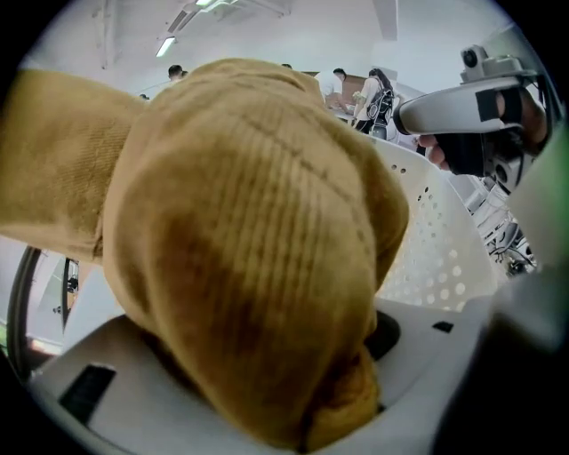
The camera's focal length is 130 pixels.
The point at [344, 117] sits 60 in from the camera.
